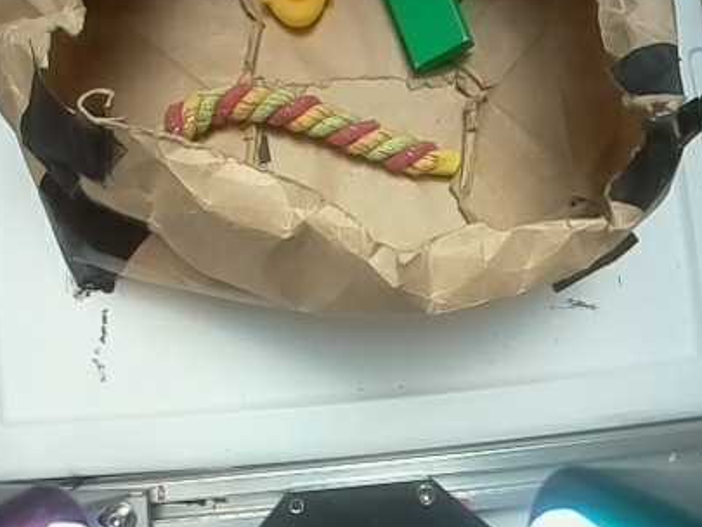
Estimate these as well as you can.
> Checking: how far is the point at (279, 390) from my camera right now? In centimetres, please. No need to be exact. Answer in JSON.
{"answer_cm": 28}
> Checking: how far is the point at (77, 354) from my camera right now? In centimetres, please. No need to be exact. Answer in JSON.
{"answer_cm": 27}
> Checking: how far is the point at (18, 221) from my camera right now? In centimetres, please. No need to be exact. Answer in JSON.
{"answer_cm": 28}
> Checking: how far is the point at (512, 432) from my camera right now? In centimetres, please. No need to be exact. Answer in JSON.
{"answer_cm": 28}
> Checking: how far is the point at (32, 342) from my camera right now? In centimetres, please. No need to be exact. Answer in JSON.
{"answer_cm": 27}
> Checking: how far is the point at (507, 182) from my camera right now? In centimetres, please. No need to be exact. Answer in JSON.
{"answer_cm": 30}
